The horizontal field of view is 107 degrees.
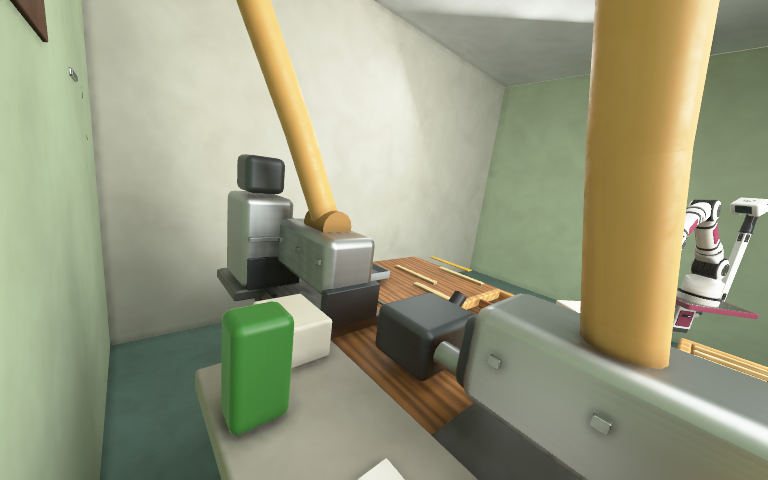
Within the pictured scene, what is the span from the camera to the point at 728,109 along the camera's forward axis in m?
2.833

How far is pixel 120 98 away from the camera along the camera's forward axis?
68.63 inches

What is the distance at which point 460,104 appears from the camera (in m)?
3.817

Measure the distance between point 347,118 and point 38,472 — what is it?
109.58 inches

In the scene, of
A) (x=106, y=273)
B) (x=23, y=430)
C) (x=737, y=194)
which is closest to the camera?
(x=23, y=430)

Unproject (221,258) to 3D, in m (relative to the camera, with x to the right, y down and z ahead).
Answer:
(-1.329, 0.151, 2.332)

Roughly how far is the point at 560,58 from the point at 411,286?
3.450 metres

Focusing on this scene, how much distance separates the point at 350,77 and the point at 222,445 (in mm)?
2888

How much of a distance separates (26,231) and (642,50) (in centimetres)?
100.8

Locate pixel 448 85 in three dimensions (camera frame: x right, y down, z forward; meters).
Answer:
(0.810, -1.940, 3.582)

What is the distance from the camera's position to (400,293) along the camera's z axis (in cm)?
154.1

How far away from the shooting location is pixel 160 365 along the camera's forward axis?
6.142 ft

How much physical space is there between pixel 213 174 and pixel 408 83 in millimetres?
2232

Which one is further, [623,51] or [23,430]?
[23,430]

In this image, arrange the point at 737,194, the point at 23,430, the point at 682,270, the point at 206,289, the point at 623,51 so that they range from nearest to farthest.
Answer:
the point at 623,51, the point at 23,430, the point at 206,289, the point at 737,194, the point at 682,270

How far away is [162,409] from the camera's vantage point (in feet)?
5.103

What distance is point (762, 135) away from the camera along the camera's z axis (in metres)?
2.689

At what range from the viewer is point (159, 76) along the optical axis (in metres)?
1.833

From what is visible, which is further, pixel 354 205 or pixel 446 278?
pixel 354 205

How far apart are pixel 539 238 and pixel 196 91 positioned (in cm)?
434.0

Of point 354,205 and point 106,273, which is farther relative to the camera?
point 354,205

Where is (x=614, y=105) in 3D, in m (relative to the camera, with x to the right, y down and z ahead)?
(0.296, -0.173, 0.366)

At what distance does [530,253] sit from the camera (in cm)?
430.4
